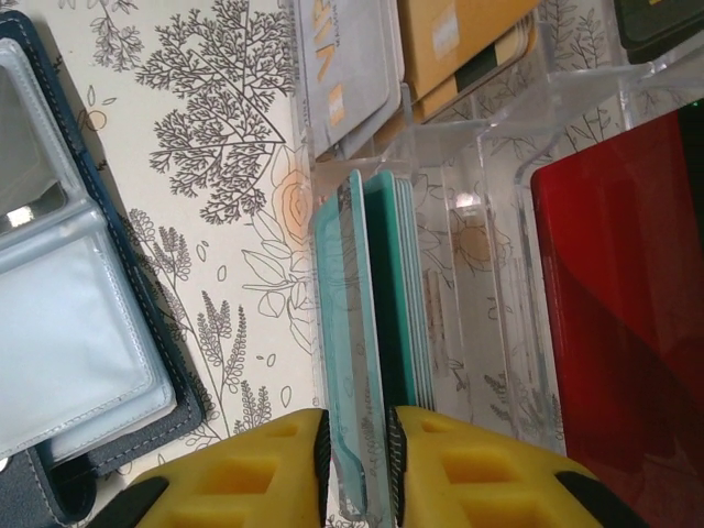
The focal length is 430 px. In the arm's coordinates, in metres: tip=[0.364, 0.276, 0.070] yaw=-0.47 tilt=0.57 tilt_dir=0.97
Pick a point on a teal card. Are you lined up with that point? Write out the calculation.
Teal card: pixel (363, 330)
Where the gripper would land: (360, 427)
Gap right in the image ≈ 0.001 m
Gap up in the image ≈ 0.021 m
Image right, in the arm's axes = (cos(yaw), sin(yaw)) = (cos(-0.47), sin(-0.47)) = (0.892, -0.453)
Image up, in the arm's axes = (-sin(yaw), cos(yaw)) = (0.453, 0.892)
Move = gap right × image right + gap up × image up = 0.001 × (0.892, -0.453) + 0.021 × (0.453, 0.892) = (0.010, 0.018) m
Goal = tip + move = (0.364, 0.276) + (0.010, 0.018) = (0.374, 0.294) m
Length of the move = √(0.010² + 0.018²) = 0.021 m
Lined up (within 0.02 m)? 0.021 ≥ 0.02, so no
